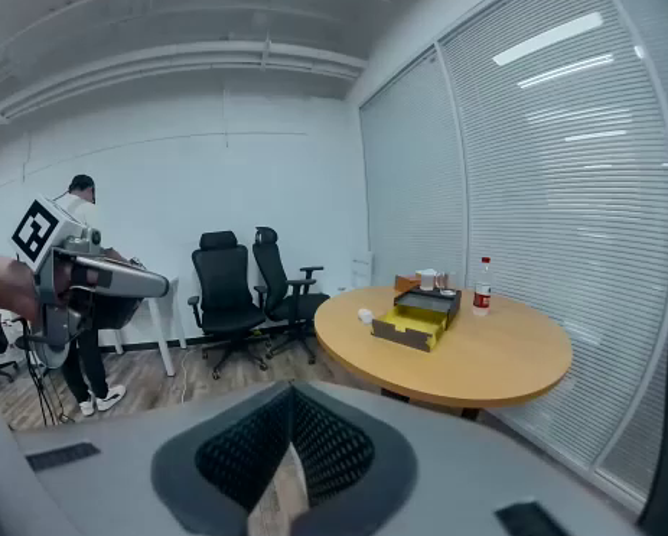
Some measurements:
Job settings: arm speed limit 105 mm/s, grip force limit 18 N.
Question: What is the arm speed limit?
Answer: The arm speed limit is 105 mm/s.

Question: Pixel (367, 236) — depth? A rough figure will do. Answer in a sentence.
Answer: Relative to the camera, pixel (367, 236) sits at a depth of 8ft.

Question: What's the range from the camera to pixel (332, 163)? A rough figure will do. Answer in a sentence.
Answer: From where the picture was taken, pixel (332, 163) is about 7ft away.

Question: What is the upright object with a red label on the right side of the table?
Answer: A plastic bottle

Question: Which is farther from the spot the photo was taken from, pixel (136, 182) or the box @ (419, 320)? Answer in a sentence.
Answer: Comparing pixel (136, 182) with the box @ (419, 320), the object at greater depth is pixel (136, 182).

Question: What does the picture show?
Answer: A room with a round table holding a tray and a bottle, two black office chairs, a person standing at the left, and gripper parts in the foreground.

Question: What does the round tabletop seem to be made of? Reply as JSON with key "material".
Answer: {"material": "wood"}

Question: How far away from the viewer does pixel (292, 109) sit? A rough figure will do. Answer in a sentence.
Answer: The z-distance from the camera to pixel (292, 109) is 7ft.

